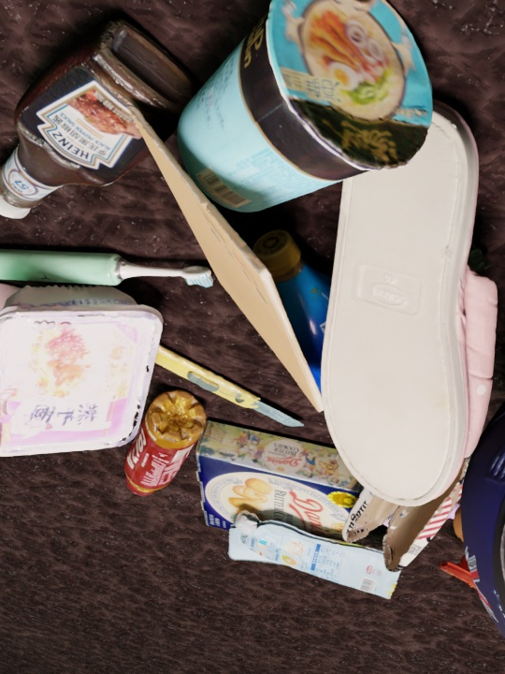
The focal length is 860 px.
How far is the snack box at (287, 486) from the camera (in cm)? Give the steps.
Edge pixels: (196, 461), (357, 498)
Physical size ≈ 17.8 cm
Apparent size = sqrt((357 - 196)^2 + (498 - 461)^2) = 165 px
Depth = focal length * physical size / apparent size = 860 * 17.8 / 165 = 92.8 cm
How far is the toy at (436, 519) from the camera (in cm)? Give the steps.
Edge pixels: (383, 525), (458, 503)
Physical size ≈ 8.0 cm
Apparent size = sqrt((458 - 383)^2 + (525 - 503)^2) = 78 px
Depth = focal length * physical size / apparent size = 860 * 8.0 / 78 = 88.2 cm
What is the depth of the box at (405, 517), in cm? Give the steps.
Edge pixels: (467, 458), (388, 569)
Physical size ≈ 12.8 cm
Apparent size = sqrt((467 - 388)^2 + (569 - 458)^2) = 136 px
Depth = focal length * physical size / apparent size = 860 * 12.8 / 136 = 80.9 cm
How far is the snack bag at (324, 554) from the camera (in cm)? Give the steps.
Edge pixels: (229, 531), (400, 575)
Physical size ≈ 19.2 cm
Apparent size = sqrt((400 - 229)^2 + (575 - 531)^2) = 177 px
Depth = focal length * physical size / apparent size = 860 * 19.2 / 177 = 93.3 cm
